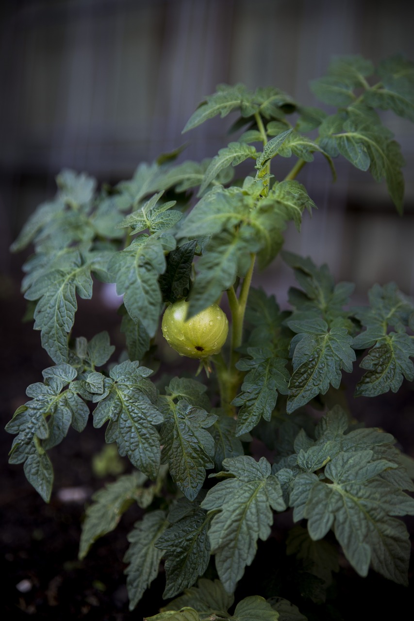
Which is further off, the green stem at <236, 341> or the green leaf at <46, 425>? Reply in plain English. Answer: Comparing the green leaf at <46, 425> and the green stem at <236, 341>, the more distant object is the green stem.
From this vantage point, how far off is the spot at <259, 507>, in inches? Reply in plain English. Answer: The depth of the spot at <259, 507> is 16.2 in.
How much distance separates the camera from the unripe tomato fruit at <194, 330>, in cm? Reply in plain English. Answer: The range from the camera to the unripe tomato fruit at <194, 330> is 44.2 cm.
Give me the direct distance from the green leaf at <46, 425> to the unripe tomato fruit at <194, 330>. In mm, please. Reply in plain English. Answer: The 3D distance between the green leaf at <46, 425> and the unripe tomato fruit at <194, 330> comes to 100 mm.
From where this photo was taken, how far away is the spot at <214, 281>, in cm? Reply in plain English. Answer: In this image, the depth of the spot at <214, 281> is roughly 38.7 cm.
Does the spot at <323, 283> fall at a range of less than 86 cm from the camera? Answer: yep
